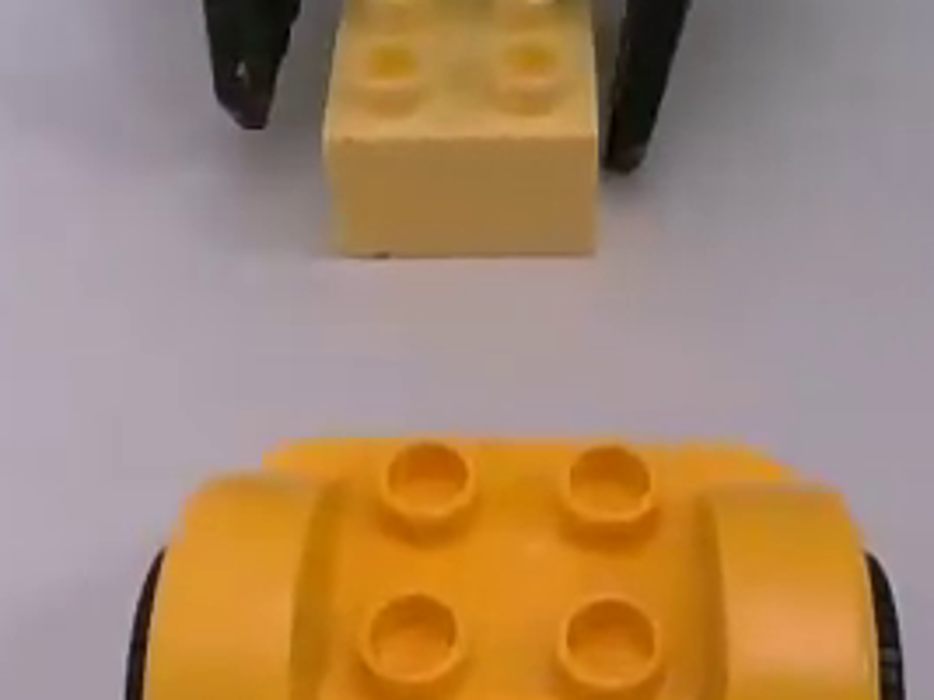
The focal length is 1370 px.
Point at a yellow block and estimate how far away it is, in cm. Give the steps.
Location: (463, 106)
Edges: (330, 106), (596, 106)
Size in pixels = 596 − 330 = 266 px
Actual size ≈ 3.1 cm
Distance from the camera = focal length × actual size ÷ size in pixels = 1370 × 3.1 ÷ 266 = 16.0 cm
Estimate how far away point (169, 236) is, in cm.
17.6
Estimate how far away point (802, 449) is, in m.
0.152
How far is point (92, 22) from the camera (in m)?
0.204
